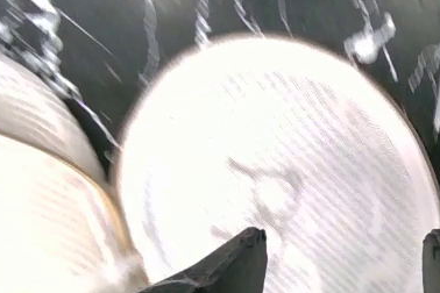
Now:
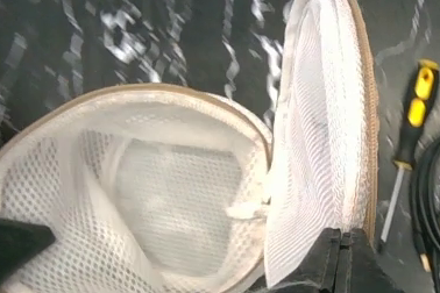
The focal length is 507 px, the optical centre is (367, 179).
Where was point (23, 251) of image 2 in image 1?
out of view
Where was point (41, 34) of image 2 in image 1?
out of view
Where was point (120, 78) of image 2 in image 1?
out of view
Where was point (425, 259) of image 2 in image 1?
out of view
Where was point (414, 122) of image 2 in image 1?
out of view
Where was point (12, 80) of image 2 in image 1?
out of view
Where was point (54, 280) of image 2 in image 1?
out of view
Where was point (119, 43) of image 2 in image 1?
out of view
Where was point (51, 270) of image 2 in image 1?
out of view
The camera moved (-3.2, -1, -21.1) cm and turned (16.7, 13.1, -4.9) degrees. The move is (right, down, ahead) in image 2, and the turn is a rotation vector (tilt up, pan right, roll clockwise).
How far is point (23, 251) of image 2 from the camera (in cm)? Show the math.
Match in image 1: out of view, so can't triangulate
Depth ≈ 30.0 cm
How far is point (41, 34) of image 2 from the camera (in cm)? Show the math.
Match in image 1: out of view, so can't triangulate
Depth ≈ 42.4 cm
